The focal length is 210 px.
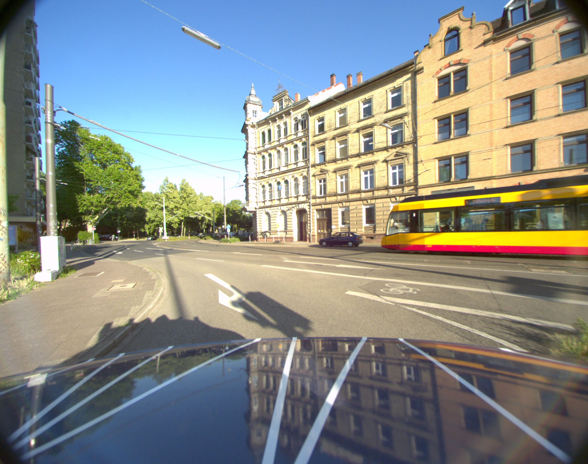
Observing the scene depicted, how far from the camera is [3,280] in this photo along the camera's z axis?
17.4 ft

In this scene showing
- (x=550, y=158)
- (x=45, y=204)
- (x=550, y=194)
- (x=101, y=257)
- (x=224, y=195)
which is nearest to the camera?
(x=550, y=194)

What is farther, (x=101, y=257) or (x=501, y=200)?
(x=101, y=257)

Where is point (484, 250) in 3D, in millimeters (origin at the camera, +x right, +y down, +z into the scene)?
(8847, 728, 9635)

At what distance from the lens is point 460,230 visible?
10.1 m

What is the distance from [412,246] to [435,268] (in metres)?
3.83

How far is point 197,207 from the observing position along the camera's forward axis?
58.4 metres

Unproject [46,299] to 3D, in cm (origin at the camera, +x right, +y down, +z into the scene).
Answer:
(-625, 163, 519)

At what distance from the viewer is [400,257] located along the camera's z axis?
439 inches

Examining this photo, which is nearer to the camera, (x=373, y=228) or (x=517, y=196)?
(x=517, y=196)

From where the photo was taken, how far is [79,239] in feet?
127

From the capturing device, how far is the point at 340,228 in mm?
22511

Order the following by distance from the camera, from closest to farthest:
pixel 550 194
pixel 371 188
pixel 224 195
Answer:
1. pixel 550 194
2. pixel 371 188
3. pixel 224 195

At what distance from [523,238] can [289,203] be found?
2097 centimetres

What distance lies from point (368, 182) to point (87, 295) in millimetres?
21093

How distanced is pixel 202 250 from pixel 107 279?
1168 cm

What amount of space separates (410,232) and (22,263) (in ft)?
55.8

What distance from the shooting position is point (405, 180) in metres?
18.6

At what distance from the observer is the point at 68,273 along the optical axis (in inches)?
311

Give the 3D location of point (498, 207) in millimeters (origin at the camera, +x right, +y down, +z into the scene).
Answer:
(10806, -1407, 10949)

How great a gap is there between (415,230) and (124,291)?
1308 cm

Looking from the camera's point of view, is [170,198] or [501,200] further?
[170,198]

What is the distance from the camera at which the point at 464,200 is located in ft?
33.0
